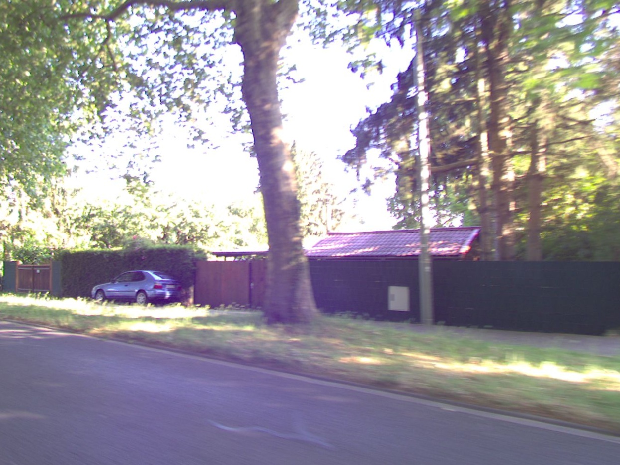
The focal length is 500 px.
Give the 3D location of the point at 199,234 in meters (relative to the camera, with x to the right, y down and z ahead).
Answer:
(-6.04, 0.10, 26.49)

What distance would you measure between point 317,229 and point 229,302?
145 ft

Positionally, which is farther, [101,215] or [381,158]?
[101,215]

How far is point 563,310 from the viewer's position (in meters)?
12.4

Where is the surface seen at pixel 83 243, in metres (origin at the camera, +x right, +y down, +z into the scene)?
(-15.58, 0.71, 32.37)

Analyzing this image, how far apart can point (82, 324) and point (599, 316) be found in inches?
441

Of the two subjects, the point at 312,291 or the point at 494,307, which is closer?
the point at 312,291

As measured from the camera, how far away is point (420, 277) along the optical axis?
1423cm

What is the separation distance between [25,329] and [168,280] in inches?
367

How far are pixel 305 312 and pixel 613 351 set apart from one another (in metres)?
5.20

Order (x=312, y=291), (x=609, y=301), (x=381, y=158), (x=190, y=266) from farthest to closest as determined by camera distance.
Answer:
1. (x=190, y=266)
2. (x=381, y=158)
3. (x=609, y=301)
4. (x=312, y=291)

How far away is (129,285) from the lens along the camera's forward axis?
732 inches

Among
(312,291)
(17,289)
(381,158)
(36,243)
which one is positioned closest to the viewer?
(312,291)

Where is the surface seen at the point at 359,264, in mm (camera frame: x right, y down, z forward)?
(1443, 941, 15289)

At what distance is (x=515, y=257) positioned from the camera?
14.9m

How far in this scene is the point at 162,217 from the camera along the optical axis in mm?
24285

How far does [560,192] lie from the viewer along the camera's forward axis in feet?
55.0

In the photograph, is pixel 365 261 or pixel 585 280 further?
pixel 365 261

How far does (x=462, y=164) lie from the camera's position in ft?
47.2

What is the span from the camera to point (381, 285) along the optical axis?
14.9 meters

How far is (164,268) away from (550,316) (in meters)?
13.9

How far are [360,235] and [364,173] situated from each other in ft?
22.7

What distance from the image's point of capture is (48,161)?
60.8 ft
